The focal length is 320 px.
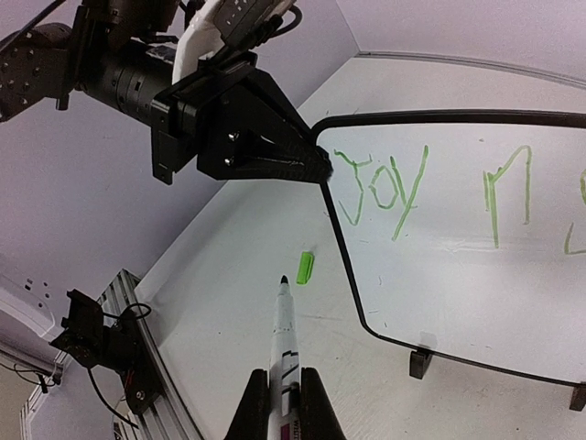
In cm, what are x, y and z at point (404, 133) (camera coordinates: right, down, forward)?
(5.9, -4.4, 14.7)

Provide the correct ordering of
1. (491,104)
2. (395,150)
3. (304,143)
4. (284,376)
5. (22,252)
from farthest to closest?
(22,252), (491,104), (304,143), (395,150), (284,376)

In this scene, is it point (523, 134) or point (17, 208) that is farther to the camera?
point (17, 208)

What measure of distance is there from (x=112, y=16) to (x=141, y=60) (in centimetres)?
4.2

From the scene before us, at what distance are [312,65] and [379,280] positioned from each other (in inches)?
22.70

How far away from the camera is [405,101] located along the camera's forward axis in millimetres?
488

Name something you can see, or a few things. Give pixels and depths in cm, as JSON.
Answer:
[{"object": "white marker", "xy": [286, 340], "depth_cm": 10.4}]

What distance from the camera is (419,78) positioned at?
0.503m

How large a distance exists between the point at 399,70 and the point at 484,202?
0.519m

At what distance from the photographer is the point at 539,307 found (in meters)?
0.150

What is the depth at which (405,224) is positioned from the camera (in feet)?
0.599

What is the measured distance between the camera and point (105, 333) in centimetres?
39.6

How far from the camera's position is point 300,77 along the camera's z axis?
0.645 metres

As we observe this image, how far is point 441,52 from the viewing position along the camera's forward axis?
0.530 meters

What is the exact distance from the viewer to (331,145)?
0.180 meters

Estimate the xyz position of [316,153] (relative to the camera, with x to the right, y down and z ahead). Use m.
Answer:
(0.018, -0.041, 0.189)

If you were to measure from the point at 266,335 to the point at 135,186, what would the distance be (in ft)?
1.198

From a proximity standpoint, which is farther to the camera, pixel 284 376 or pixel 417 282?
pixel 417 282
